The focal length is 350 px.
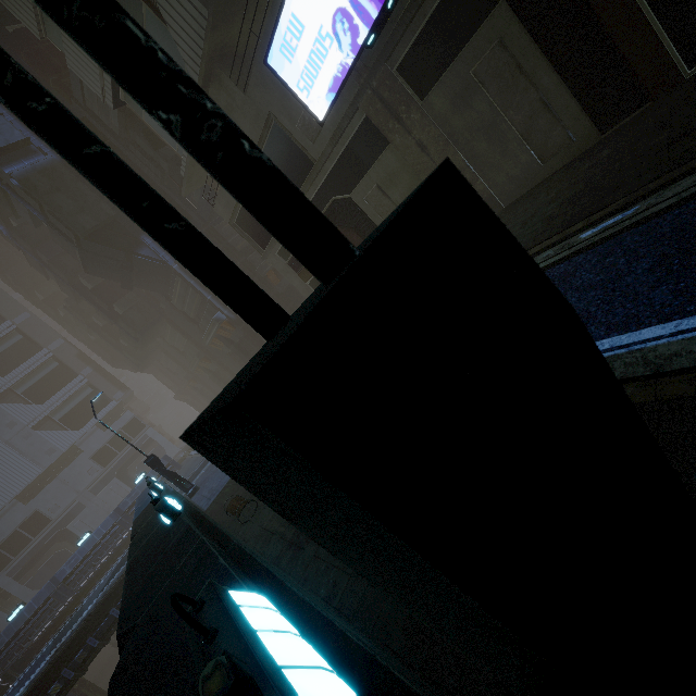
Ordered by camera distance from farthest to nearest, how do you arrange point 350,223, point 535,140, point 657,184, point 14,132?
point 14,132 → point 350,223 → point 535,140 → point 657,184

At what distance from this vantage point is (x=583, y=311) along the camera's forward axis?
16.5 ft

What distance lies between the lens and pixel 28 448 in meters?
47.7

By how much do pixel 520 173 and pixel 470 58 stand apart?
3.59 m

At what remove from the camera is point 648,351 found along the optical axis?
3.73 m

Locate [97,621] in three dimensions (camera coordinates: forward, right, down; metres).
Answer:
(17.59, -12.67, 13.83)

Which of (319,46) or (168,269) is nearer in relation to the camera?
(319,46)

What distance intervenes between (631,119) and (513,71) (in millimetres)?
3280

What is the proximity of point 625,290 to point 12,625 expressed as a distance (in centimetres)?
4180

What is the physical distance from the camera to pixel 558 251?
691 centimetres

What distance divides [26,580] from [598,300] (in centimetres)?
6670

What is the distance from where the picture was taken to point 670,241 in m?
4.68

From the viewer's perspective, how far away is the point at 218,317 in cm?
2889

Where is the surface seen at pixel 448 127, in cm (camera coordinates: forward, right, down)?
(1135, 328, -718)

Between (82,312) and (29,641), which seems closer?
(29,641)

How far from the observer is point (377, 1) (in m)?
9.88

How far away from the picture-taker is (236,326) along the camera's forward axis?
2944 cm

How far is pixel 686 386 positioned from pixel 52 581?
134 feet

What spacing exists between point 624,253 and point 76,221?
32.1 meters

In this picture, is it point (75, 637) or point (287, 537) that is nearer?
point (287, 537)

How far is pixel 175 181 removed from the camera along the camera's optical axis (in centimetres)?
2553

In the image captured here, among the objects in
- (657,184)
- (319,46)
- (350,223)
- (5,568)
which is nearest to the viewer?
(657,184)

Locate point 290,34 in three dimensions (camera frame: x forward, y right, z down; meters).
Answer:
(11.64, -1.91, -10.49)
